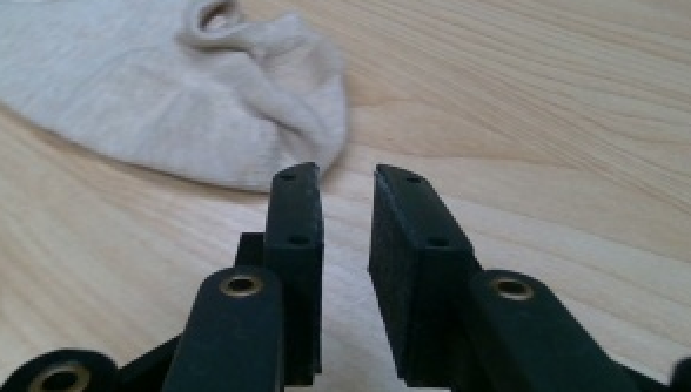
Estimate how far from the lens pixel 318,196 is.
9 centimetres
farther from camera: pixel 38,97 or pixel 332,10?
pixel 332,10
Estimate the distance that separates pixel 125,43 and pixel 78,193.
7 centimetres
